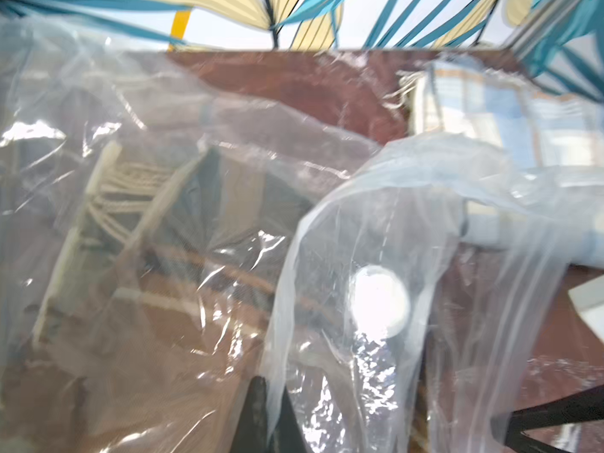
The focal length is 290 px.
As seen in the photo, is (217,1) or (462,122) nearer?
(217,1)

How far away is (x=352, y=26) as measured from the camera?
19.14 inches

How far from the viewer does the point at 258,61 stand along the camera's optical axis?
41.0 cm

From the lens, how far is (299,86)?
41.2 centimetres

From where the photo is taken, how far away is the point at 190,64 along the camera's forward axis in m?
0.370

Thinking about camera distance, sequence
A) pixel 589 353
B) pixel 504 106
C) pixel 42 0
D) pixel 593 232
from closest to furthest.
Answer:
pixel 42 0 → pixel 589 353 → pixel 593 232 → pixel 504 106

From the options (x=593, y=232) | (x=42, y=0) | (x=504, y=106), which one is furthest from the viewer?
(x=504, y=106)

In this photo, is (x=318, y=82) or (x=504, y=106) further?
(x=504, y=106)

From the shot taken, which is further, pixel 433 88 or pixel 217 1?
pixel 433 88

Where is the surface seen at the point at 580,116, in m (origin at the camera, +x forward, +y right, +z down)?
(0.488, 0.413, -0.155)

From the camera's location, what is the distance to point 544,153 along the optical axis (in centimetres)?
45.0

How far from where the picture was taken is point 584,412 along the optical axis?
19.4cm

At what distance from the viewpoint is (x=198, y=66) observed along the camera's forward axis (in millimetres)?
372

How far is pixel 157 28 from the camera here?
36.5cm

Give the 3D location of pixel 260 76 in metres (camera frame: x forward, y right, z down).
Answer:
(0.397, -0.060, -0.196)

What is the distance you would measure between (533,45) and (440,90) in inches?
15.04

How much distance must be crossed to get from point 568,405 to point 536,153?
0.356 m

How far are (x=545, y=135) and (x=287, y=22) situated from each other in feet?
1.336

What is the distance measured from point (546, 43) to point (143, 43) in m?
0.761

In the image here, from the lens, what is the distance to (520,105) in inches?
18.59

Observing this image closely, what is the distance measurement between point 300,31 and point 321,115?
159mm

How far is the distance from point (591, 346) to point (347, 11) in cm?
52.0

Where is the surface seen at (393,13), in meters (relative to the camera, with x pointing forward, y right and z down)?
(0.497, 0.147, -0.331)
